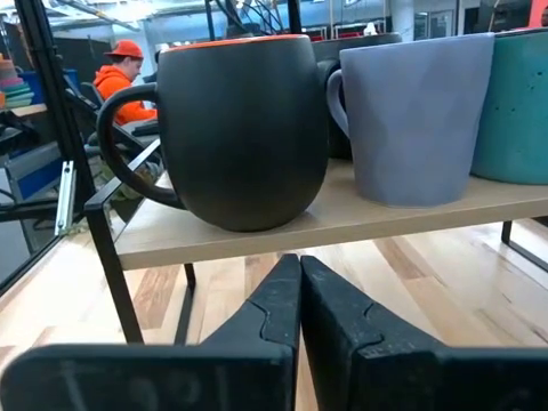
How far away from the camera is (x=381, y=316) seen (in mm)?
69

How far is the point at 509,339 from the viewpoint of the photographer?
347 millimetres

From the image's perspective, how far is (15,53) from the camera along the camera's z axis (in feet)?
6.884

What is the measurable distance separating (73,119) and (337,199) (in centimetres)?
65.2

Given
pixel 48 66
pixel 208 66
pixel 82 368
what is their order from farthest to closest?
pixel 48 66 > pixel 208 66 > pixel 82 368

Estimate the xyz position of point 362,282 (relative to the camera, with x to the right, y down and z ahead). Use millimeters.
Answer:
(105, 92, 448)

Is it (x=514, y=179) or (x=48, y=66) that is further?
(x=48, y=66)

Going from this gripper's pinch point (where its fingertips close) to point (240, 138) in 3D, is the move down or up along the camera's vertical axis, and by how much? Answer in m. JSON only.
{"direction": "up", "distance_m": 0.054}

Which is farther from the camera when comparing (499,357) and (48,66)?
(48,66)

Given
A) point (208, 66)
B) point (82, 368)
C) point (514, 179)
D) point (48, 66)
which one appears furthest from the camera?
point (48, 66)

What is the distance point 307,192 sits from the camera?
0.769 ft

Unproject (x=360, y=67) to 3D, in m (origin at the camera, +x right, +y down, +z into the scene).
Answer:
(0.051, -0.081, 0.222)

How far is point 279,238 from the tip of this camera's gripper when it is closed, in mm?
127

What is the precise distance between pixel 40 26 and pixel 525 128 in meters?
0.764

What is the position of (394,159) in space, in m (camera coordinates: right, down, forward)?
(0.076, -0.029, 0.238)

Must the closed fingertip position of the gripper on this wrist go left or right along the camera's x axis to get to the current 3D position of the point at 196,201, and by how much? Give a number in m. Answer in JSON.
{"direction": "left", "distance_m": 0.052}

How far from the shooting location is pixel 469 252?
497 millimetres

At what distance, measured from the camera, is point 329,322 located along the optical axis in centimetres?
7.2

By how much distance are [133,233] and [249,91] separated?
13.8 centimetres

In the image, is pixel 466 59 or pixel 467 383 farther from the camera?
pixel 466 59

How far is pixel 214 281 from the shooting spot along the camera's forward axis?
18.96 inches

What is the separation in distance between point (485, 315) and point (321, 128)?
0.286 meters

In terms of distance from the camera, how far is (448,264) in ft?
1.562

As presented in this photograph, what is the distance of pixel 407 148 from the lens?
0.232 meters

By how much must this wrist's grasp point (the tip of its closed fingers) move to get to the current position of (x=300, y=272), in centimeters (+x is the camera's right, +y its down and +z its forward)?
(0.0, -0.2, -1.6)

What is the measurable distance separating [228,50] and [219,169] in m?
0.061

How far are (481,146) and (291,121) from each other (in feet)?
0.508
